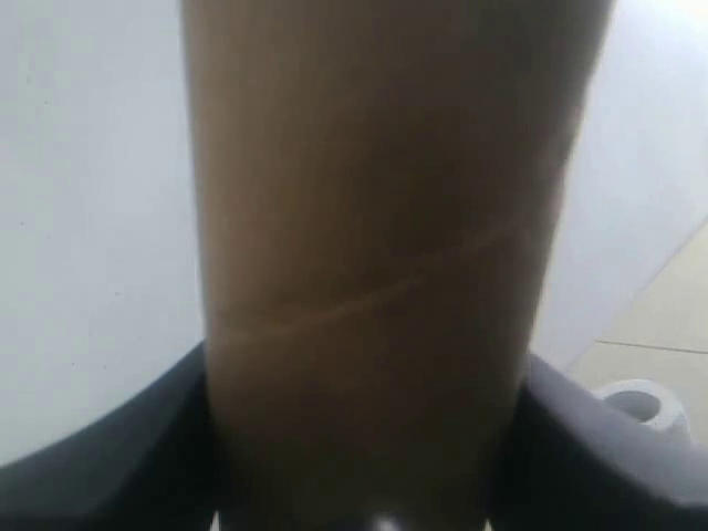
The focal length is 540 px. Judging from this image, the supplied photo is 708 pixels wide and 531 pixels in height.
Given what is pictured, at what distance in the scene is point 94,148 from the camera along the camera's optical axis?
435mm

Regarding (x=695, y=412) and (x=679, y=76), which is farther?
(x=679, y=76)

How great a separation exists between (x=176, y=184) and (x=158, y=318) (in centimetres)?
14.4

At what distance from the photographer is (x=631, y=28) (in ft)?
2.812

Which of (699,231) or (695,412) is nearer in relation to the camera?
(695,412)

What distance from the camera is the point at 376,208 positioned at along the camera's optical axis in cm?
7.0

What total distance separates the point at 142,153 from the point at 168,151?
0.021 meters

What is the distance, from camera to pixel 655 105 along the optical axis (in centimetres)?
109.2

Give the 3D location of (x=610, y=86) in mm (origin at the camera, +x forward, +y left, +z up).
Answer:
(995, -467, 279)

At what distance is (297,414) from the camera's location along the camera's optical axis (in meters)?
0.078

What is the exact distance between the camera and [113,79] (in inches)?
16.69

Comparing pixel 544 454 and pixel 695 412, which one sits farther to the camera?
pixel 695 412

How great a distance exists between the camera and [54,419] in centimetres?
49.2

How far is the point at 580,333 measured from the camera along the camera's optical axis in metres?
1.000

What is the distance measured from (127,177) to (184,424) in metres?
0.413

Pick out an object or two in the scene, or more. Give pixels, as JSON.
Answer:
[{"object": "long brown cardboard tube", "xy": [376, 278]}]

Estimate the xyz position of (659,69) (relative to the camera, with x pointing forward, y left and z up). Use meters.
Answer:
(1.016, -0.568, 0.317)
